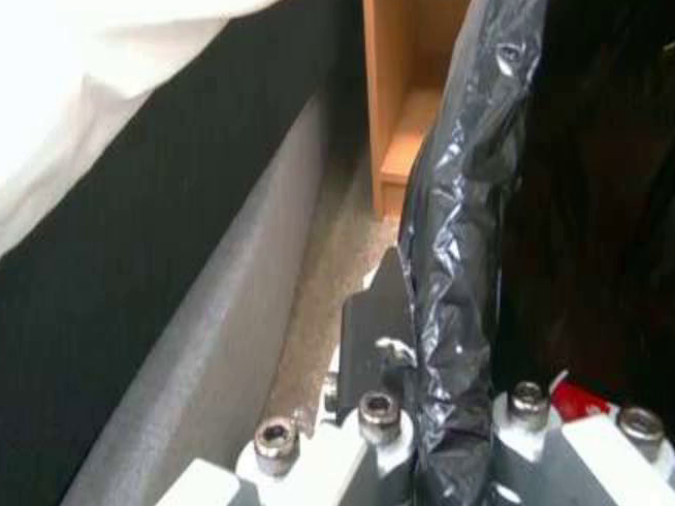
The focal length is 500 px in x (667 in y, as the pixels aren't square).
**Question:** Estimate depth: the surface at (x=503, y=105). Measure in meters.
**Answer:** 0.112 meters from the camera.

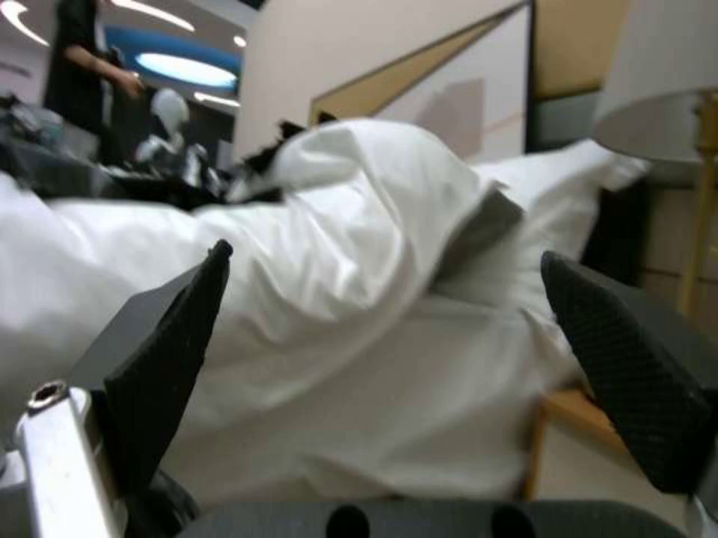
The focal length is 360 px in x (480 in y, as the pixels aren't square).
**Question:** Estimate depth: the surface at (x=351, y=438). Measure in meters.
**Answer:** 0.385 meters from the camera.

